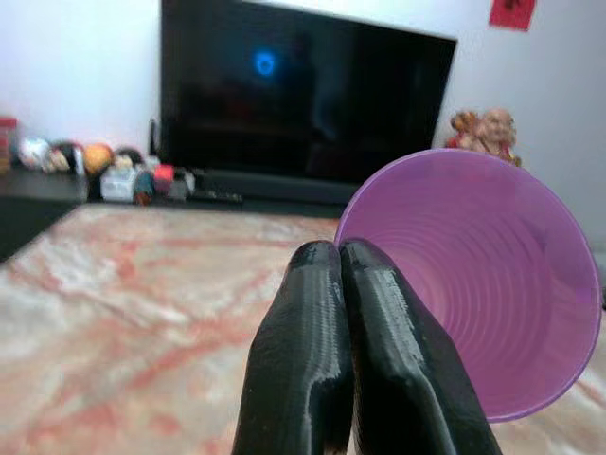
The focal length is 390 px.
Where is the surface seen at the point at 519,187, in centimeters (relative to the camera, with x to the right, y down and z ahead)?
(6.9, -1.4, 12.6)

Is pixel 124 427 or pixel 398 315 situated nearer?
pixel 398 315

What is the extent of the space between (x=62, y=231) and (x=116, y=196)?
25.99 inches

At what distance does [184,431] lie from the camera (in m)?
0.30

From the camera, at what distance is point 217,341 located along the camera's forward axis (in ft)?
1.34

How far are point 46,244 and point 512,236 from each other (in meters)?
0.64

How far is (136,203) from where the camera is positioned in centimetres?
122.9

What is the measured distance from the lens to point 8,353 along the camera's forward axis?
35.8cm

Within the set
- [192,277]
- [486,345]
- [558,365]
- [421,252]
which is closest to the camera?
[558,365]

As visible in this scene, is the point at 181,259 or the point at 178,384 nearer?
the point at 178,384

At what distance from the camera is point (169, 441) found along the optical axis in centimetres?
29.1

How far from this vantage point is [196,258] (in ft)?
1.93

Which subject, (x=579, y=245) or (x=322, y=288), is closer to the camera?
(x=322, y=288)

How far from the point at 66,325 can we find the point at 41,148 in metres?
1.34

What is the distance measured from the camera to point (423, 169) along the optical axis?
0.13 metres

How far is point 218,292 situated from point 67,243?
0.27 metres

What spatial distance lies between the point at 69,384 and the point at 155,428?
0.313ft

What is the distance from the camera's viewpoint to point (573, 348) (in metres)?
0.11

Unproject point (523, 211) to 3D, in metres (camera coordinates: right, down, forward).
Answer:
(0.072, -0.006, 0.129)

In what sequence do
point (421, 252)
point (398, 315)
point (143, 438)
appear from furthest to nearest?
1. point (143, 438)
2. point (421, 252)
3. point (398, 315)

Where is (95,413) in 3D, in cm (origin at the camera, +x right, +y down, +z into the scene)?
(-17.1, 14.7, 30.6)

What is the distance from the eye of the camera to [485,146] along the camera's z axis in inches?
58.11
